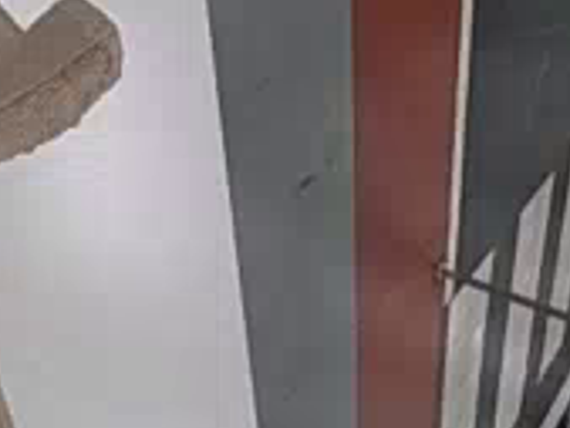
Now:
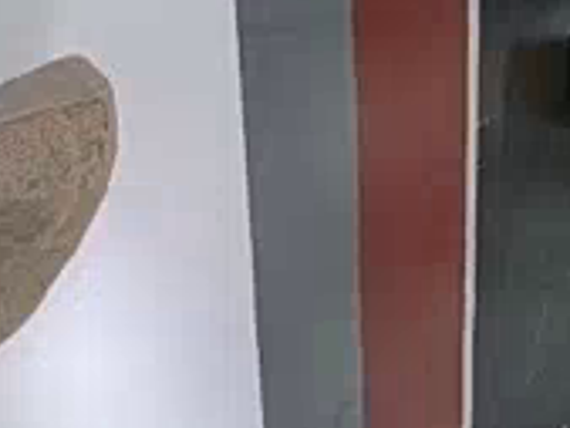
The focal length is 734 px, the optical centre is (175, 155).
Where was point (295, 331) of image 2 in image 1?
[286, 79]
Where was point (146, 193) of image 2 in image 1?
out of view
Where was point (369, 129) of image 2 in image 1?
out of view
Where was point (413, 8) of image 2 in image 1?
out of view
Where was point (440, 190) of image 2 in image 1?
out of view
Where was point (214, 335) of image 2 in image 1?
out of view
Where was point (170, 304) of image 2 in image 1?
out of view
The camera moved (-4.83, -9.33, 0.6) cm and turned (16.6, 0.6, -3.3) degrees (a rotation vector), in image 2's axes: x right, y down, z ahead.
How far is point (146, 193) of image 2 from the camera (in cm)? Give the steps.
In image 1: out of view, so can't triangulate
Depth ≈ 43.6 cm
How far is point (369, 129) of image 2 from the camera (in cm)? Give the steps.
In image 1: out of view, so can't triangulate
Depth ≈ 230.0 cm
